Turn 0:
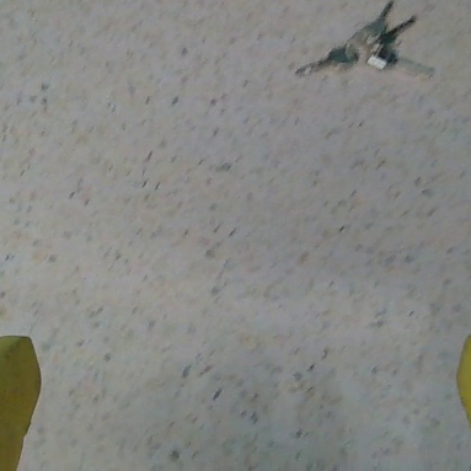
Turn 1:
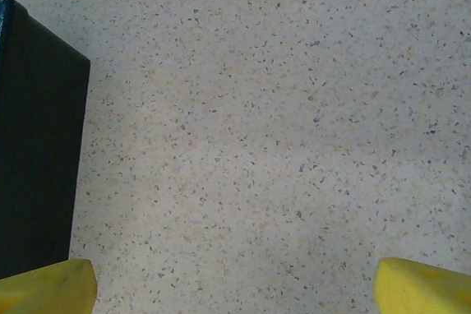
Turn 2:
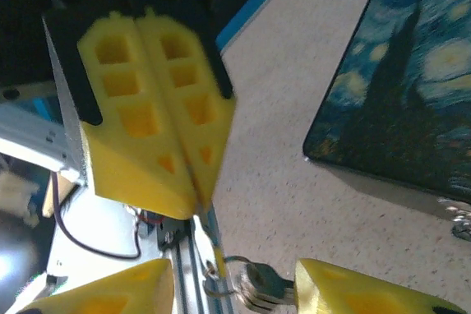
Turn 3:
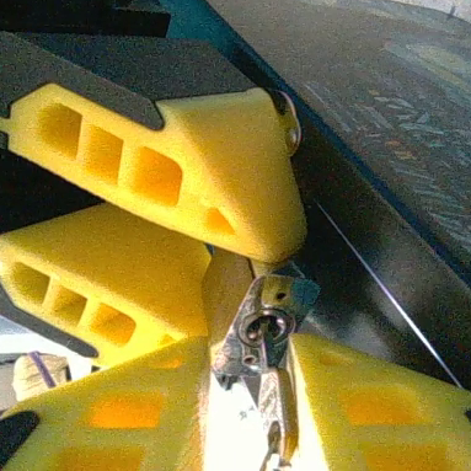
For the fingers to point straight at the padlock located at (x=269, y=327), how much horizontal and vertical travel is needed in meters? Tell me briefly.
Roughly 0.005 m to the right and 0.002 m up.
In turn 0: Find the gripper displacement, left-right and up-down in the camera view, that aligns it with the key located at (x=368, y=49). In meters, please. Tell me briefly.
Correction is 0.069 m to the right and 0.019 m up.
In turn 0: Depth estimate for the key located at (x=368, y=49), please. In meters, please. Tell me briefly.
It's 0.270 m away.
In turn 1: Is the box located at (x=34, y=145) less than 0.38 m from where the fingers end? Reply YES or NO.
YES
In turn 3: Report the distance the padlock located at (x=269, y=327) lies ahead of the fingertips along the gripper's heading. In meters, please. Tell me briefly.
Approx. 0.007 m.
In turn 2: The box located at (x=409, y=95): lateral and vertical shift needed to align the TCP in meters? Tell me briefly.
The move is 0.121 m to the right and 0.013 m up.
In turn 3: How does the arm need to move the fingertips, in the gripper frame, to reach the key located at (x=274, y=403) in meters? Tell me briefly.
About 0.005 m to the right, 0.004 m down and 0.007 m back.
